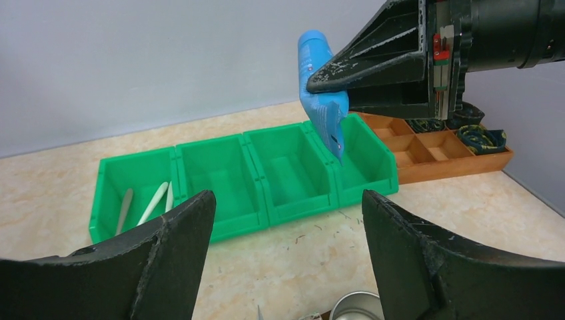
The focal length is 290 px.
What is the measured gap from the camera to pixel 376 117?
66.5cm

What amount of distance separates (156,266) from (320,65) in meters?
0.184

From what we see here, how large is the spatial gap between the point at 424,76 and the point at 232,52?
0.548 metres

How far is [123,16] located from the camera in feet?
1.720

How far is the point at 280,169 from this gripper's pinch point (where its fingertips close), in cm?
42.8

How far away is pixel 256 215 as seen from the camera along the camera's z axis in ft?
1.462

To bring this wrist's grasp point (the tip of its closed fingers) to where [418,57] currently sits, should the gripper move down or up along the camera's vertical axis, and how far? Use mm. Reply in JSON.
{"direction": "up", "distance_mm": 78}

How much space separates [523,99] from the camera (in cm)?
59.3

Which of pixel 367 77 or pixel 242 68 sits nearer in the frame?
pixel 367 77

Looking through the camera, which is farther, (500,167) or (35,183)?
(500,167)

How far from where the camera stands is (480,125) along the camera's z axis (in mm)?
628

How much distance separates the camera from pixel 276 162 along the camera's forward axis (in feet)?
1.940

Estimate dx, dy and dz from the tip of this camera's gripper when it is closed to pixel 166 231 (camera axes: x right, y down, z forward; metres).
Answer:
(-0.039, 0.003, -0.058)

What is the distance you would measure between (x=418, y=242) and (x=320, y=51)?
188 mm

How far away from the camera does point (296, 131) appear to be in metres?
0.564

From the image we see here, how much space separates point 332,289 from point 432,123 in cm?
41.8

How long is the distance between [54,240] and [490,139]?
828 millimetres

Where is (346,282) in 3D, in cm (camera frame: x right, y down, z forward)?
(8.7, 17.9, 42.0)

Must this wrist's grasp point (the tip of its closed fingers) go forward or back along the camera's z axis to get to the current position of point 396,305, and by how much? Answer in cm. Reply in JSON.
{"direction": "back", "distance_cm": 4.7}

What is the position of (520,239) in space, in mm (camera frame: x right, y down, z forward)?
(396, 135, 483)

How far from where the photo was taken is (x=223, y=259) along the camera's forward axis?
0.438 metres

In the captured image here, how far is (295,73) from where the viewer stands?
0.739 metres

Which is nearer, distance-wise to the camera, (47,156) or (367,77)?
(367,77)

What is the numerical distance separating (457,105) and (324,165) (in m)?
0.295

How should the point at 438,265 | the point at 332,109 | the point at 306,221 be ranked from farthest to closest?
the point at 306,221 > the point at 332,109 > the point at 438,265

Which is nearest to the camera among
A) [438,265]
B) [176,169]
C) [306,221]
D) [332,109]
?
[438,265]

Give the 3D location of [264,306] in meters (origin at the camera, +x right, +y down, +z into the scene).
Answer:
(-0.032, 0.200, 0.392)
